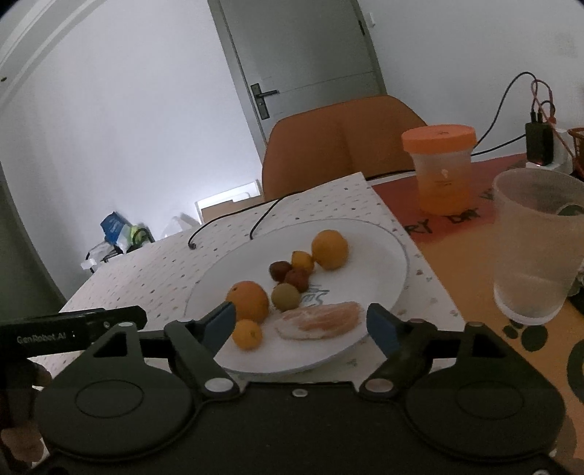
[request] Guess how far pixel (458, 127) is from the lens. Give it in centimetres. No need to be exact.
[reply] 29 cm
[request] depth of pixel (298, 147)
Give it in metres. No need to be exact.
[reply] 0.68 m
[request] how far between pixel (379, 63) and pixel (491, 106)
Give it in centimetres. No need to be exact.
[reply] 100 cm
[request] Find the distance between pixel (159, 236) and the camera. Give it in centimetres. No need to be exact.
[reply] 187 cm
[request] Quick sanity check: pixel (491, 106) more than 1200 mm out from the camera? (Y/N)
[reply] N
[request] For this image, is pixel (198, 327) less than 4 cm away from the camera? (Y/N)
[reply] N
